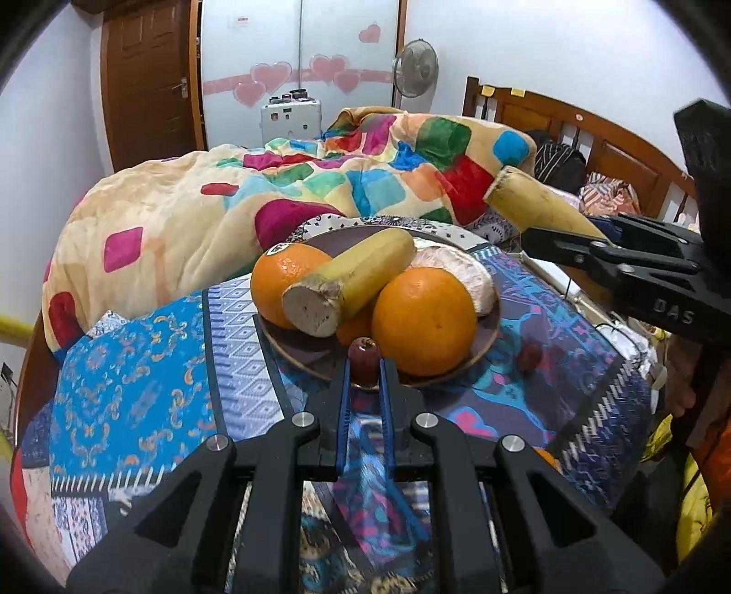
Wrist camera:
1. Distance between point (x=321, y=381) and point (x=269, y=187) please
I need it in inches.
15.4 in
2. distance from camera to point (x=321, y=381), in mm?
177 mm
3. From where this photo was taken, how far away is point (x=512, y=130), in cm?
52.7 cm
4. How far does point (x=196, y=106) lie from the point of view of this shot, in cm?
123.8 cm
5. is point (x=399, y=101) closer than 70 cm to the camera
no
